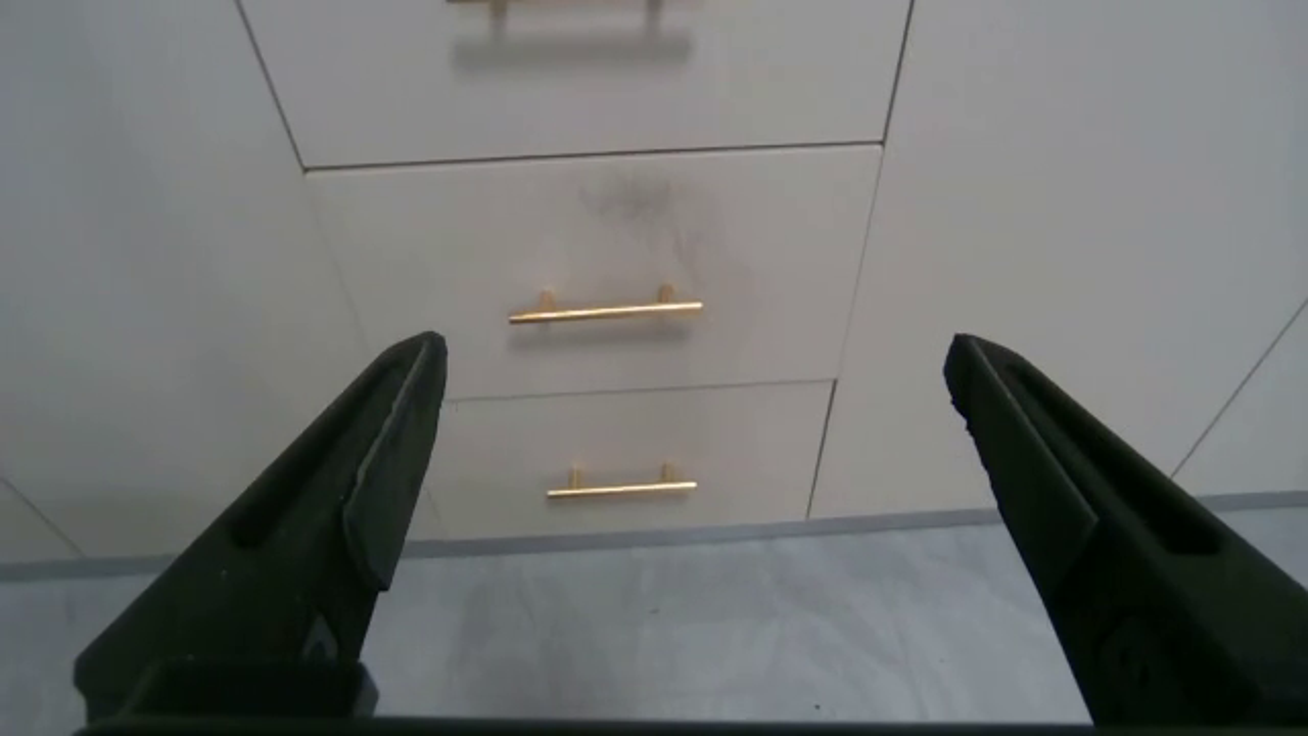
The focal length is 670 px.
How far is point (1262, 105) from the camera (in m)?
0.477
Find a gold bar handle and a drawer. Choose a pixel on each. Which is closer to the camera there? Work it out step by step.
Gold bar handle: at (669, 487), depth ≈ 72.9 cm
Drawer: at (415, 80), depth ≈ 42.2 cm
Comparison: 42.2 < 72.9
Closer: drawer
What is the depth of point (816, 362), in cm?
62.9
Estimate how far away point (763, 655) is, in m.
0.784
